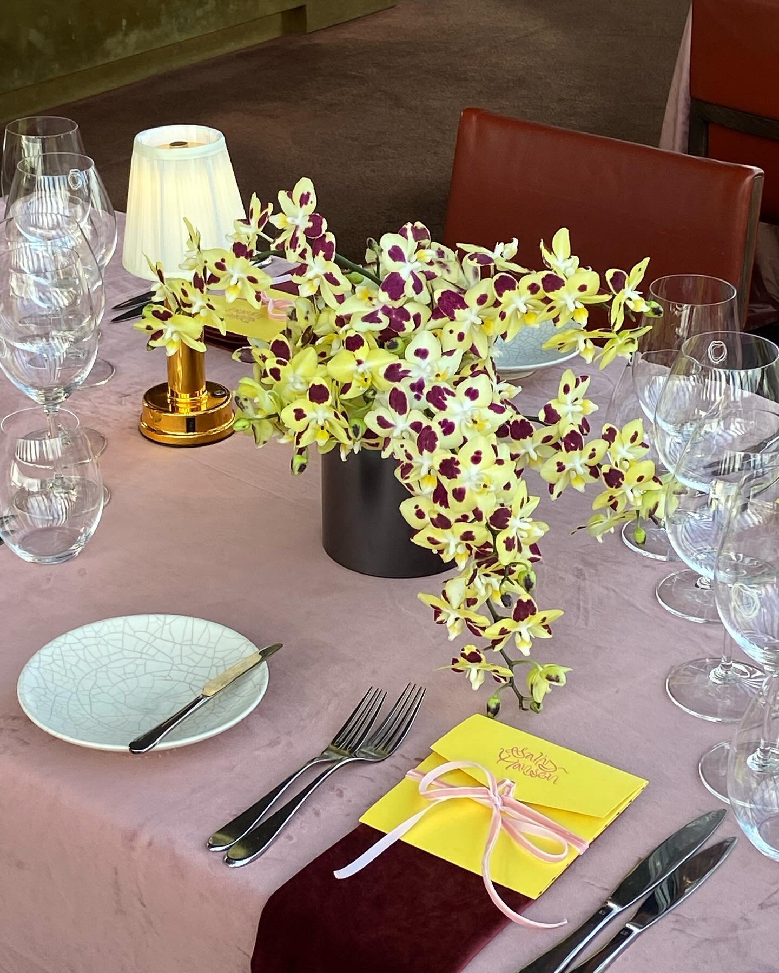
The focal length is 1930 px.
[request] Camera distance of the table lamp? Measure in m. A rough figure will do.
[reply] 1.7 metres
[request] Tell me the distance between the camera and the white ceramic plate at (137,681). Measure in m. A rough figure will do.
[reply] 1.3 metres
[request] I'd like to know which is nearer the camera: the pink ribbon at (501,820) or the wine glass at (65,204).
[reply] the pink ribbon
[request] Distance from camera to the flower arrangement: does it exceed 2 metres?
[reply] no
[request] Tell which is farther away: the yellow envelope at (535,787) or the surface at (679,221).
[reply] the surface at (679,221)
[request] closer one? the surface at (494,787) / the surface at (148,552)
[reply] the surface at (494,787)
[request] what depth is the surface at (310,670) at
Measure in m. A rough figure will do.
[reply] 1.4 metres
